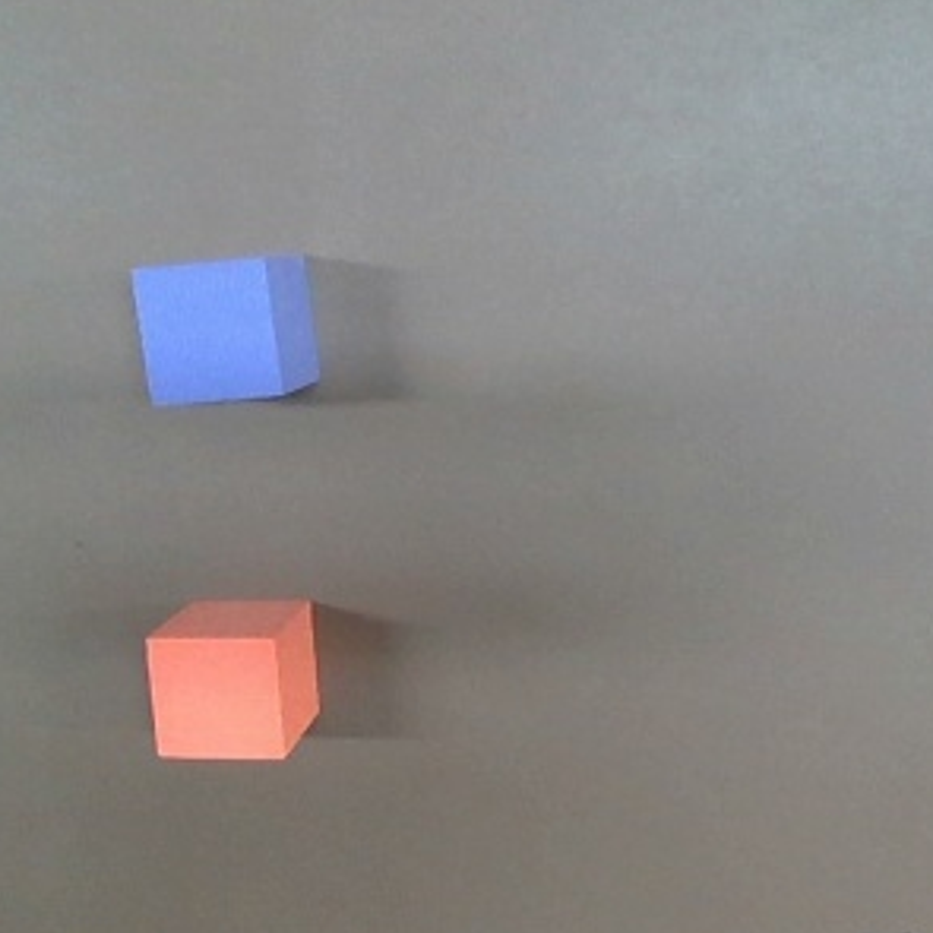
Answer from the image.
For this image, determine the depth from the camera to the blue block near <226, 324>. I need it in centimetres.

around 53.1 cm

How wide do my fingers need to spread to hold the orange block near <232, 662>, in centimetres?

around 7.8 cm

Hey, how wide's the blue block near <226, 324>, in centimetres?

around 7.5 cm

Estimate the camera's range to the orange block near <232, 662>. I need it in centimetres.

around 56.9 cm

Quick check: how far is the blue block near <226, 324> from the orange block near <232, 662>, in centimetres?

around 15.7 cm

